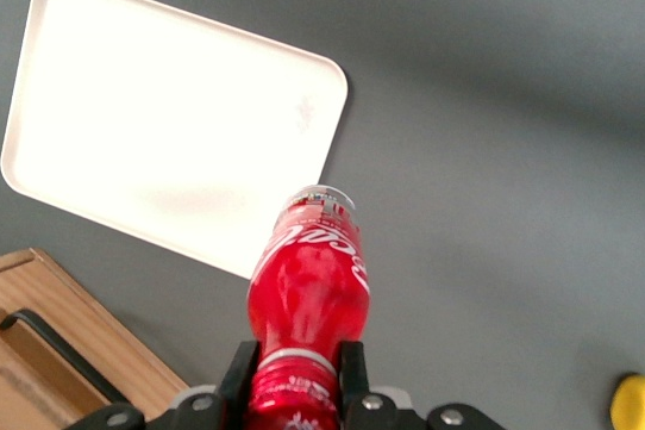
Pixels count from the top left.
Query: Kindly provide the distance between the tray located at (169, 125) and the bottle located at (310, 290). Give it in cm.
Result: Best guess: 44.3 cm.
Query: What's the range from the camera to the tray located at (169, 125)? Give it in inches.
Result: Roughly 20.8 in.
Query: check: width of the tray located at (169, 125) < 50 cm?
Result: Yes
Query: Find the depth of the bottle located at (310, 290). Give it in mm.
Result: Roughly 139 mm.
